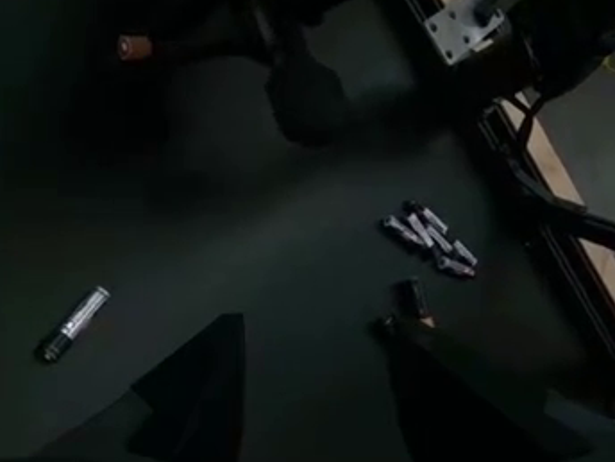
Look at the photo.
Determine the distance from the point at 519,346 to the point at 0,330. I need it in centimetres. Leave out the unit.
46.2

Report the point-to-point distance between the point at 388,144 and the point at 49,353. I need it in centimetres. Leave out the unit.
34.4

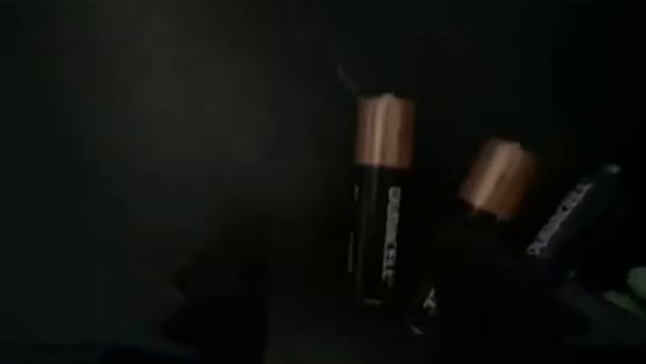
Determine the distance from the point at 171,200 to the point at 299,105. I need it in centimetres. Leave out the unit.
4.4

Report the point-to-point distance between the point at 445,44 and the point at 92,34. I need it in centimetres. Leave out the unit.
10.0

